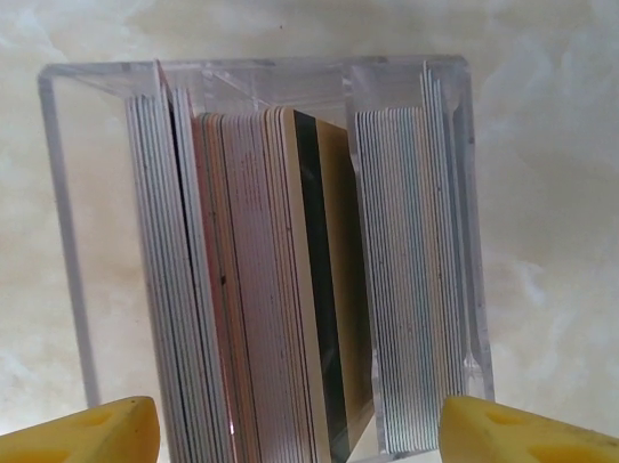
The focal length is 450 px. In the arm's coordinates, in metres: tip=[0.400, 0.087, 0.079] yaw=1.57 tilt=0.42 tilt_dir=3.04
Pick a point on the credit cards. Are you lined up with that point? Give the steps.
Credit cards: at (275, 301)
Spot straight below the gripper: (300, 418)
Error right in the image ~ -0.005 m
Error up in the image ~ 0.024 m
Image right, in the arm's axes = (cos(yaw), sin(yaw)) = (cos(1.57), sin(1.57)) = (0.001, 1.000)
Image up, in the arm's axes = (-sin(yaw), cos(yaw)) = (-1.000, 0.001)
Move = error right * image right + error up * image up = -0.005 * (0.001, 1.000) + 0.024 * (-1.000, 0.001) = (-0.024, -0.005) m
Target = tip + move = (0.400, 0.087) + (-0.024, -0.005) = (0.376, 0.082) m
Length of the move = sqrt((-0.024)**2 + (-0.005)**2) = 0.025 m
Lined up (within 0.02 m)? 0.025 >= 0.02, so no
